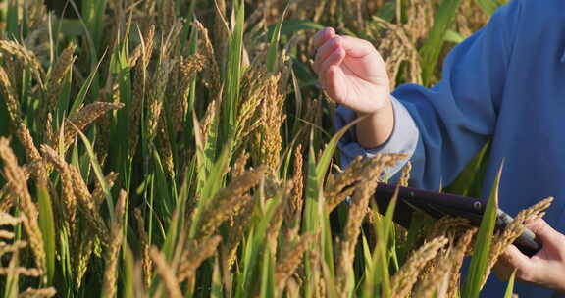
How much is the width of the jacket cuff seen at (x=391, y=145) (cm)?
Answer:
That'd be about 12 cm.
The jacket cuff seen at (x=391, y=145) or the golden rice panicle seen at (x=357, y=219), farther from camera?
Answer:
It's the jacket cuff.
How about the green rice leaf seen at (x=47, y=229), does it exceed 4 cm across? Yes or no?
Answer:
No
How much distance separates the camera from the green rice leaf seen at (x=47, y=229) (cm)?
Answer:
It's about 136 cm away.
